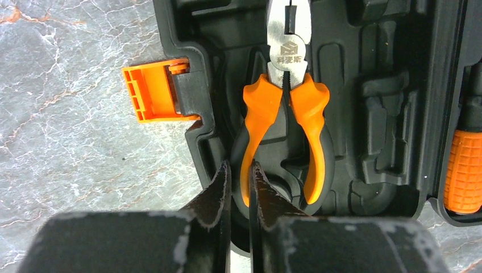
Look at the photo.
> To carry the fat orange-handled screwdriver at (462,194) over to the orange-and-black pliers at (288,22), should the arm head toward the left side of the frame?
yes
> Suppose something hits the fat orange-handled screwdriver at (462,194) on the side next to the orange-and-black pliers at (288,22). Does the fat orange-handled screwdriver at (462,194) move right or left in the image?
right
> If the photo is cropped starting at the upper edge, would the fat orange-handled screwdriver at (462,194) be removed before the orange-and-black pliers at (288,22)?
no
